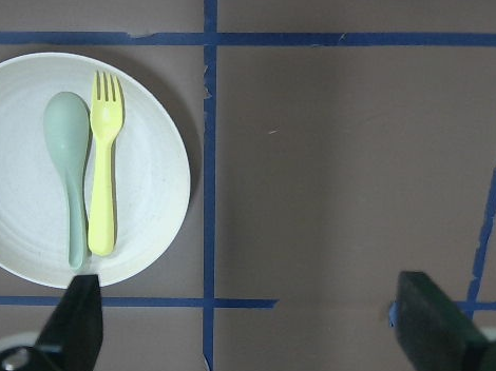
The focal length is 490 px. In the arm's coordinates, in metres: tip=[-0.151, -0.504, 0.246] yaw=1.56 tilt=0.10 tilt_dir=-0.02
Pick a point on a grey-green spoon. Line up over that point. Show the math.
Grey-green spoon: pixel (67, 115)
Going straight down, the gripper lands at: (233, 118)
Error right in the image ≈ -0.132 m
Error up in the image ≈ 0.007 m
Image right, in the arm's axes = (cos(yaw), sin(yaw)) = (cos(1.56), sin(1.56)) = (0.011, 1.000)
Image up, in the arm's axes = (-sin(yaw), cos(yaw)) = (-1.000, 0.011)
Move = error right · image right + error up · image up = -0.132 · (0.011, 1.000) + 0.007 · (-1.000, 0.011) = (-0.008, -0.132) m
New position = tip + move = (-0.151, -0.504) + (-0.008, -0.132) = (-0.159, -0.636) m
Length of the move = √((-0.008)² + (-0.132)²) = 0.132 m
Lined up before the move (within 0.02 m)? 0.132 ≥ 0.02, so no
